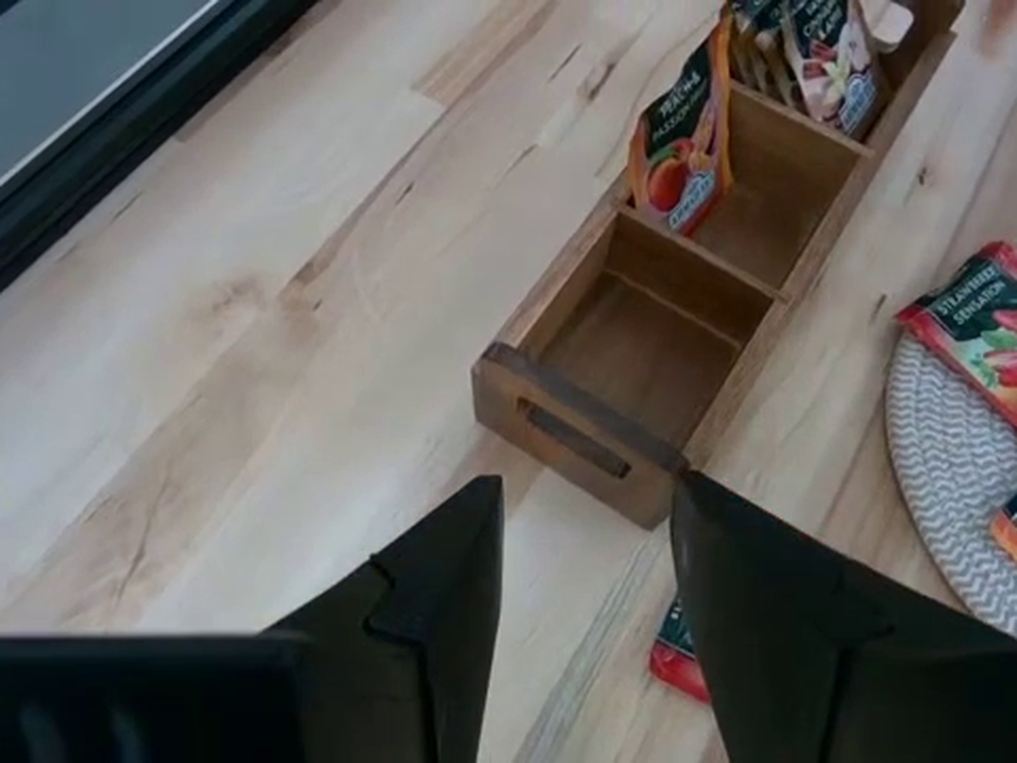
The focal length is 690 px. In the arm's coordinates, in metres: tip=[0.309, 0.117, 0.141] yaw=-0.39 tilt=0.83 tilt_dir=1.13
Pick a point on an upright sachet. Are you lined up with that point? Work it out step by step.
Upright sachet: at (679, 157)
Spot straight below the gripper: (539, 639)
Gap right in the image ≈ 0.049 m
Gap up in the image ≈ 0.162 m
Image right, in the arm's axes = (cos(yaw), sin(yaw)) = (cos(-0.39), sin(-0.39)) = (0.925, -0.380)
Image up, in the arm's axes = (-sin(yaw), cos(yaw)) = (0.380, 0.925)
Move = gap right × image right + gap up × image up = 0.049 × (0.925, -0.380) + 0.162 × (0.380, 0.925) = (0.107, 0.131) m
Goal = tip + move = (0.309, 0.117) + (0.107, 0.131) = (0.416, 0.248) m
Length of the move = √(0.107² + 0.131²) = 0.169 m
Lined up (within 0.02 m)? 0.169 ≥ 0.02, so no
